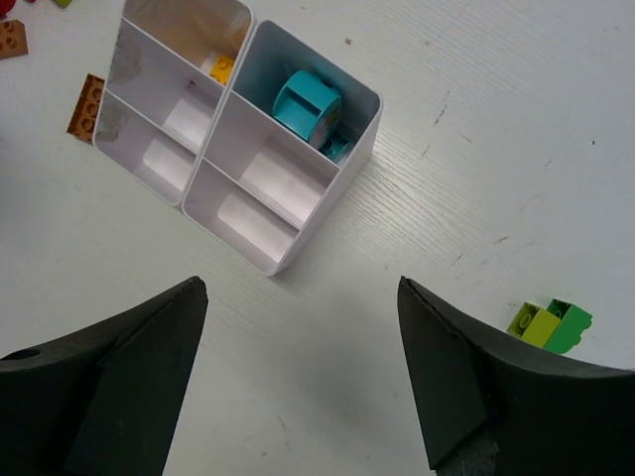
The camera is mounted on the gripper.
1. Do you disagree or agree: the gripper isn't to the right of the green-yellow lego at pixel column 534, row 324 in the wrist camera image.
agree
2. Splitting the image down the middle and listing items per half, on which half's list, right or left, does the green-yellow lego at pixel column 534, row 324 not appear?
left
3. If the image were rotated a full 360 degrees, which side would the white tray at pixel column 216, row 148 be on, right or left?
left
